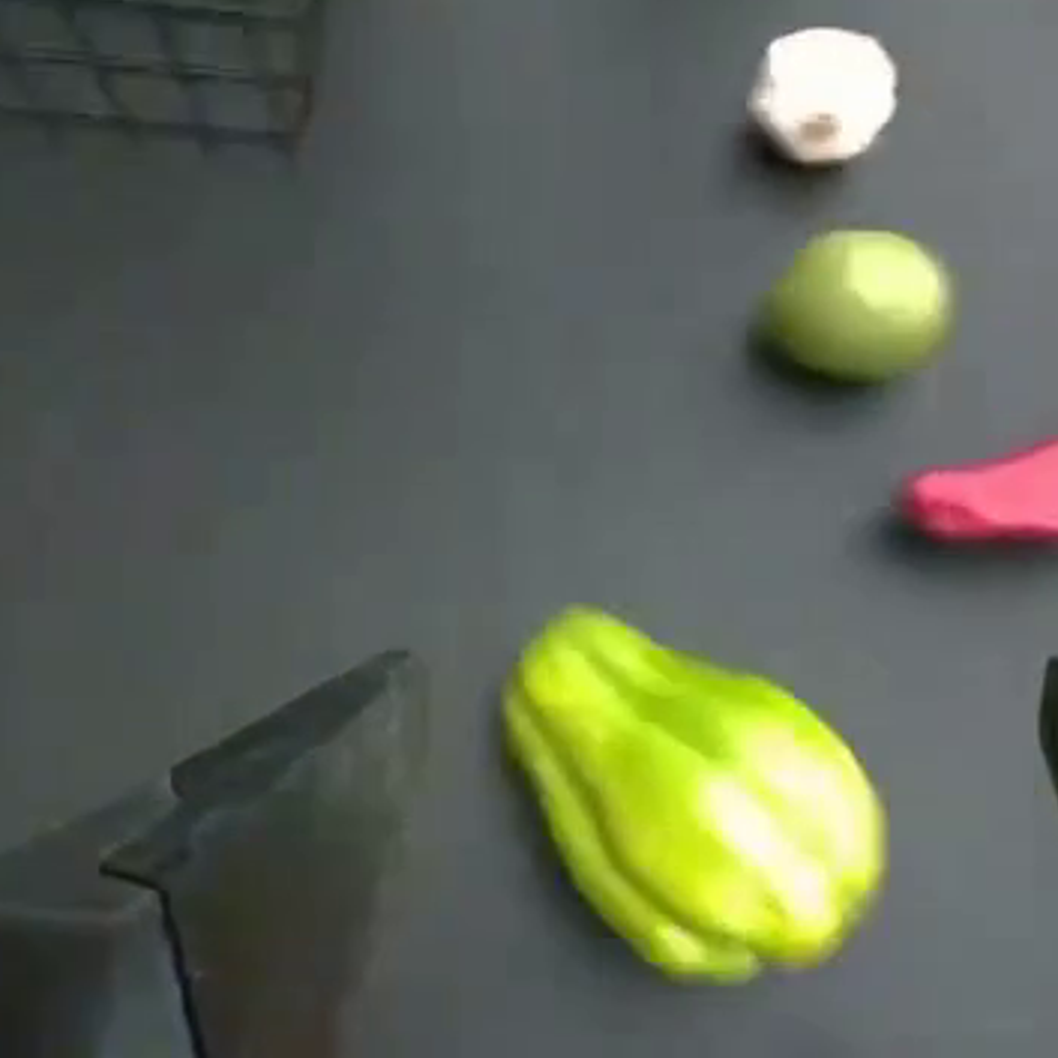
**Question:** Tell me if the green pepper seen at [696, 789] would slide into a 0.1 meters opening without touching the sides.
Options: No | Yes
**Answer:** Yes

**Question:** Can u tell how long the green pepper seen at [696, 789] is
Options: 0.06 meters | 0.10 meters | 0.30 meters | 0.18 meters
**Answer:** 0.10 meters

